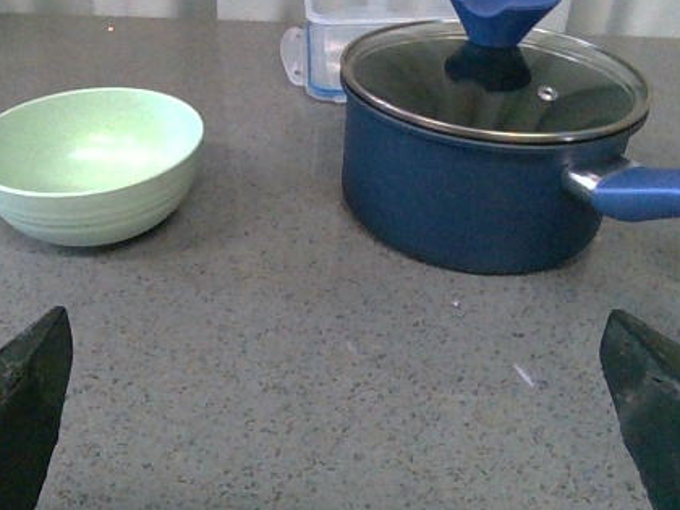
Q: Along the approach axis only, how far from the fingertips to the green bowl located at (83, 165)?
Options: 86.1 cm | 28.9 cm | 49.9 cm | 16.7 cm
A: 28.9 cm
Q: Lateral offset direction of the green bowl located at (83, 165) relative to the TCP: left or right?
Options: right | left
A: left
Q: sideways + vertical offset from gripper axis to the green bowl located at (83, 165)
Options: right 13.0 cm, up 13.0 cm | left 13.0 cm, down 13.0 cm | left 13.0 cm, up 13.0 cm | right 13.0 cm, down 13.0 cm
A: left 13.0 cm, down 13.0 cm
